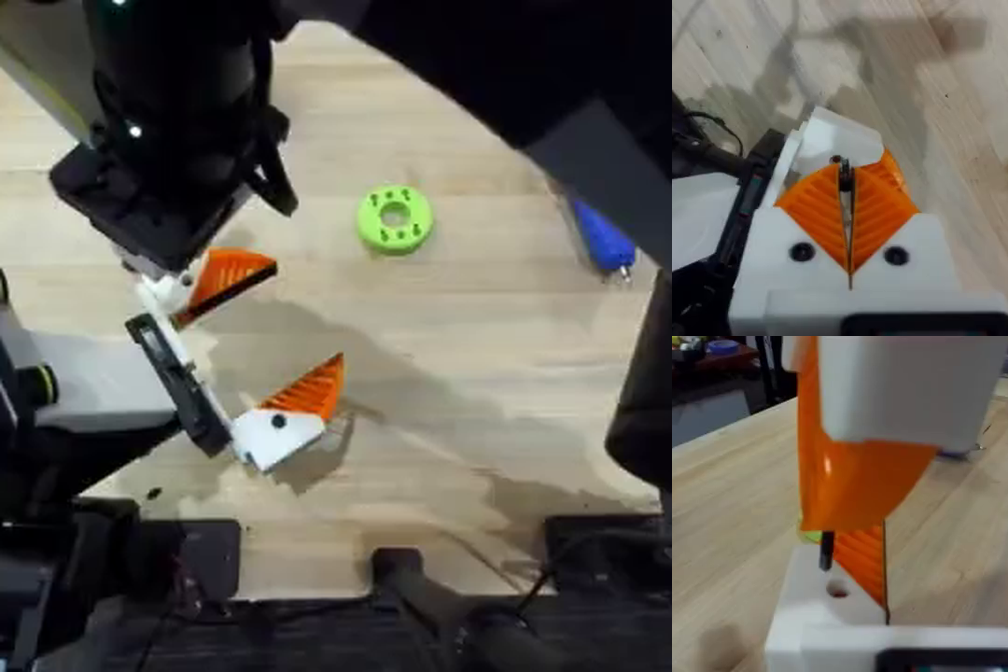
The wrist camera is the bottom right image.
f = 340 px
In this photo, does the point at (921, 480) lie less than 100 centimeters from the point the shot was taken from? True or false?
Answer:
true
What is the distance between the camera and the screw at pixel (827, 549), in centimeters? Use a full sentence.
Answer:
The camera sees the screw at pixel (827, 549) at a depth of 15.4 centimeters.
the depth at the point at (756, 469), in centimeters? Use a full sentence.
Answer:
The distance between the lens and the point at (756, 469) is 55.4 centimeters.
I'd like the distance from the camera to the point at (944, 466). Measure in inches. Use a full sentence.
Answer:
The distance from the camera to the point at (944, 466) is 21.1 inches.
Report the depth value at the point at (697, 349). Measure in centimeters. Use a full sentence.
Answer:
From the lens, the point at (697, 349) is about 137.3 centimeters away.
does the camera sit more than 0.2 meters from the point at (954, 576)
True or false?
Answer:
true
